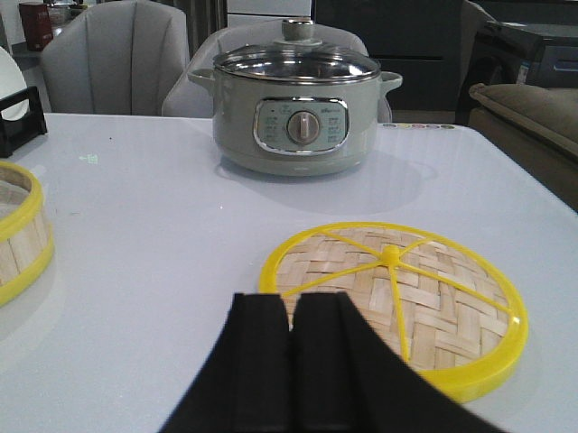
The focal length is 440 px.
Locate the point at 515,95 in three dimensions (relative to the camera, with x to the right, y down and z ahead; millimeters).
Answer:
(757, -367, 1483)

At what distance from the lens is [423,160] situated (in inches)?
27.92

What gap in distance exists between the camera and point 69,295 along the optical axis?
390 millimetres

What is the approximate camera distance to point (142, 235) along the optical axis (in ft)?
1.576

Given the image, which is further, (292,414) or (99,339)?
(99,339)

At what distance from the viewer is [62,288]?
39.7 centimetres

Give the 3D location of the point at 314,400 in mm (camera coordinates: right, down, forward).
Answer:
(5, 35, 80)

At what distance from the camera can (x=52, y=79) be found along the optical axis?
1411mm

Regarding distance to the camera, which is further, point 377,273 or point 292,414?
point 377,273

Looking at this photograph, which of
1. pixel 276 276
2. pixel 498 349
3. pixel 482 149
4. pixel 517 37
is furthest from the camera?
pixel 517 37

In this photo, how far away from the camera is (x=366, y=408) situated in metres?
0.072

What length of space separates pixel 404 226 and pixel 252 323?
1.301ft

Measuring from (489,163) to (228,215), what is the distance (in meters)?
0.433

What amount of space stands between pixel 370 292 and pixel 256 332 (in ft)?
0.868

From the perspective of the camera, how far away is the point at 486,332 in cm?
33.1

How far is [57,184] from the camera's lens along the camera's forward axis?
0.584m

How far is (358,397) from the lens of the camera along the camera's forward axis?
0.255 feet

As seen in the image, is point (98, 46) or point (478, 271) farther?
point (98, 46)

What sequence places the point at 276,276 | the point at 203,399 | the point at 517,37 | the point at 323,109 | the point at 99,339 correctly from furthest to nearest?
1. the point at 517,37
2. the point at 323,109
3. the point at 276,276
4. the point at 99,339
5. the point at 203,399

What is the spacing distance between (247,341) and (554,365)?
334mm

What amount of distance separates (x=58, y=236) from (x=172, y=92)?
0.531m

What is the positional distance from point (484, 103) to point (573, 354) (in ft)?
4.704

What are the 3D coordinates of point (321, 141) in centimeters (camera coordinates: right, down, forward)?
(4.4, -8.2, 56.4)
